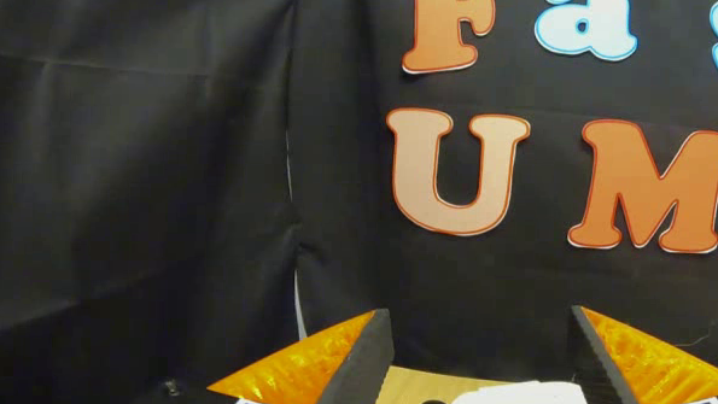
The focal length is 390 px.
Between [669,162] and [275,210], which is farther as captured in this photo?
[275,210]

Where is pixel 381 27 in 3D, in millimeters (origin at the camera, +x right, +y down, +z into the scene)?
(32, -469, 838)

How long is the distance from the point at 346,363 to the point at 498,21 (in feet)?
2.766

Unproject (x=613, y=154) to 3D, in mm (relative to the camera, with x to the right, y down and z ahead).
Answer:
(505, -101, 645)

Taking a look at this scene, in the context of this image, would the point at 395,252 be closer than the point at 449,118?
No

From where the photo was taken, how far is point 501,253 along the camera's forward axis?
79.6 centimetres

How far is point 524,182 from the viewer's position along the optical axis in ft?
2.437

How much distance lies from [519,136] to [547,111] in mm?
85

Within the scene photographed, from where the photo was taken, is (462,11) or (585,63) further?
(462,11)

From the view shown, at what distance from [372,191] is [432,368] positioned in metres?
0.566

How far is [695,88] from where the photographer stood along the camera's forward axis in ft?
1.776

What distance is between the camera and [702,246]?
0.582 meters

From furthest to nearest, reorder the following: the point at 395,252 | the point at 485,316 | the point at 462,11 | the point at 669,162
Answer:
the point at 395,252 → the point at 485,316 → the point at 462,11 → the point at 669,162

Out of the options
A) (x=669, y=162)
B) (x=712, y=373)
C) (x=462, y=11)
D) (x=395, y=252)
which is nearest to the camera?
(x=712, y=373)

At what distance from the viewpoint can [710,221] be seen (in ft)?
1.856

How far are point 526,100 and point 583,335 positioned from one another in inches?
28.32

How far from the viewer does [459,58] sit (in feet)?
2.520

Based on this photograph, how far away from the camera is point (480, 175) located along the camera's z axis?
0.786 m

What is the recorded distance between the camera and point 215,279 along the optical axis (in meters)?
0.793

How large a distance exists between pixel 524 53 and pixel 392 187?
0.456 metres

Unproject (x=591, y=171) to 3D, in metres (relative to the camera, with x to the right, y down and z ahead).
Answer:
(0.466, -0.063, 0.673)

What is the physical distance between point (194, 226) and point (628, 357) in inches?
30.38

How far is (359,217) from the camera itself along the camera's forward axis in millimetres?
982
